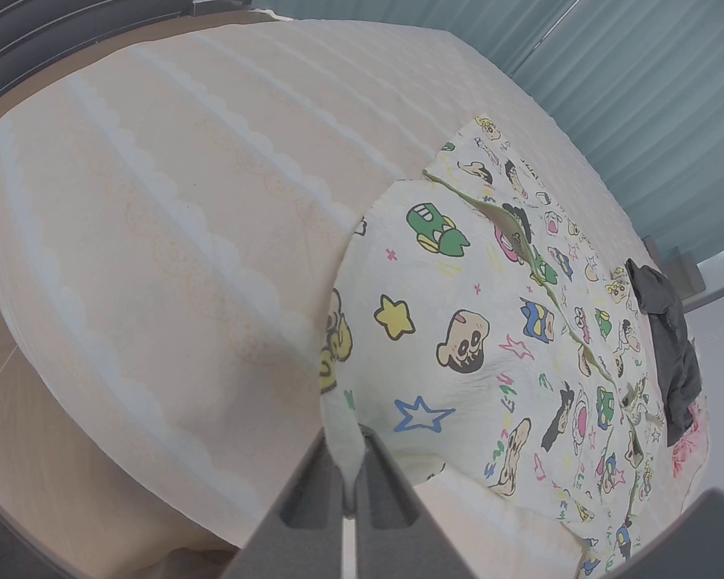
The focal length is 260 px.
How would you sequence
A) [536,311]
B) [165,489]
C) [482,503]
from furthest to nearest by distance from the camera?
[536,311], [482,503], [165,489]

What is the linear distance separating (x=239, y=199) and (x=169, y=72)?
0.581ft

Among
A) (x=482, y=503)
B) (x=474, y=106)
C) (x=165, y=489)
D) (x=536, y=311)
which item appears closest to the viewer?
(x=165, y=489)

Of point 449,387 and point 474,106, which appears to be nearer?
point 449,387

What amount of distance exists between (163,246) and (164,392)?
2.84 inches

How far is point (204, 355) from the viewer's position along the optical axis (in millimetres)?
106

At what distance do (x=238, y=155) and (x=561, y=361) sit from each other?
12.36 inches

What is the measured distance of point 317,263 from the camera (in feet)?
0.487

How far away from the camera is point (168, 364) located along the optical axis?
9.8 cm

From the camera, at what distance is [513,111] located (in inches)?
21.40

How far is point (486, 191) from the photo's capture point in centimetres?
24.3

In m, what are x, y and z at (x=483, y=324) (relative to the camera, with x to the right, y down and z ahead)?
(0.079, 0.022, 0.163)

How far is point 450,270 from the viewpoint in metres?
0.167

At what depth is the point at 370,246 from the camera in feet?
0.503

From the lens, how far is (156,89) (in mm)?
149

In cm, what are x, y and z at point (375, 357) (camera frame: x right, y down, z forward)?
(0.7, 3.4, 13.0)

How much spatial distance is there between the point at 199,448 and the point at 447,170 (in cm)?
29.2

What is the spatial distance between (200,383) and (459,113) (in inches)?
18.08

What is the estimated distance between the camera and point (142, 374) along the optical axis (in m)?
0.092

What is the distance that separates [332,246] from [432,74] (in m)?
0.468

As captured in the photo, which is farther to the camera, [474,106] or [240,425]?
[474,106]

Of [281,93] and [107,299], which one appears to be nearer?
[107,299]

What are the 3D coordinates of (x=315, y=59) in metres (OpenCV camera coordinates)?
(-0.053, -0.286, 0.260)
